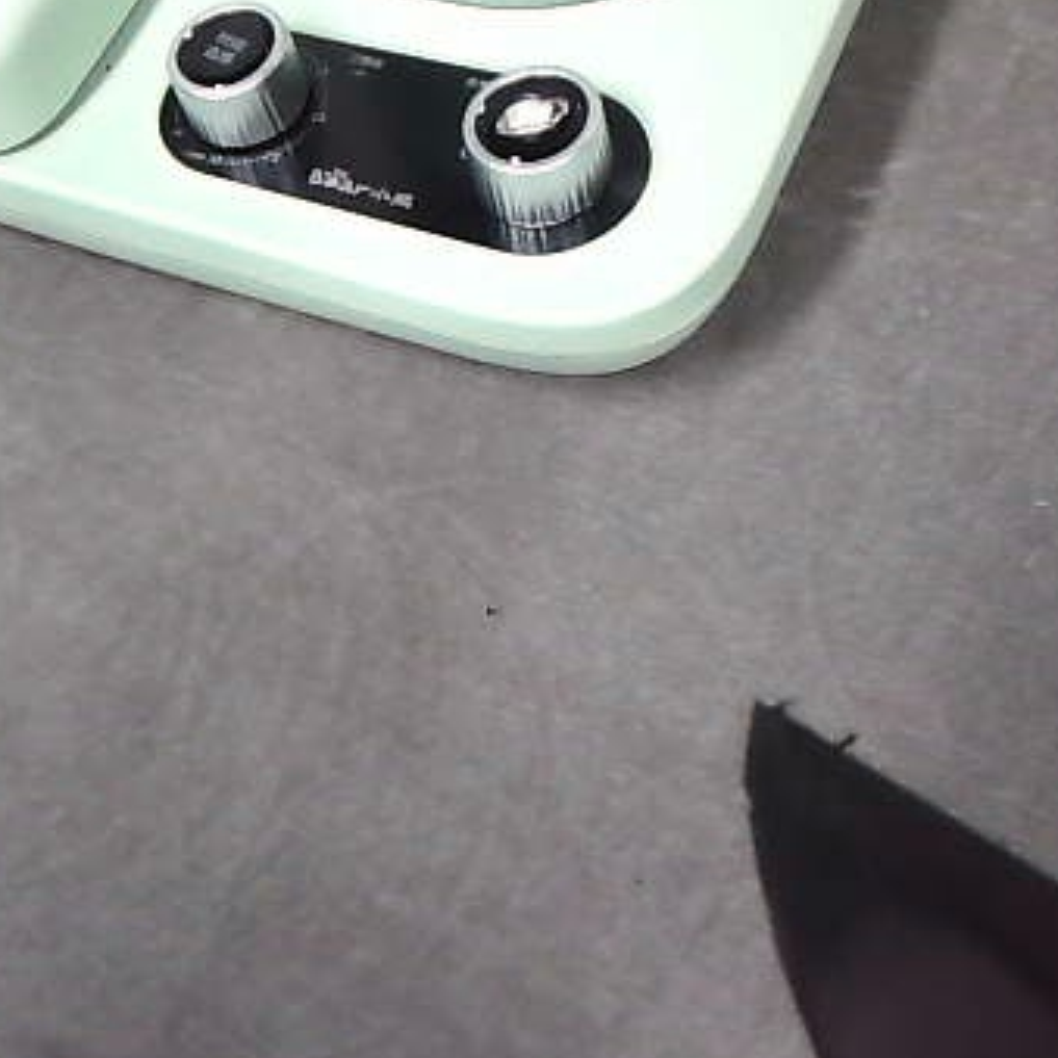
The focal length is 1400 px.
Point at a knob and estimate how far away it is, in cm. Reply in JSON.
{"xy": [238, 79], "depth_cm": 35.5}
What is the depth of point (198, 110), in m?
0.360
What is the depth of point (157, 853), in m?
0.340
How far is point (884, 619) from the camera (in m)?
0.324
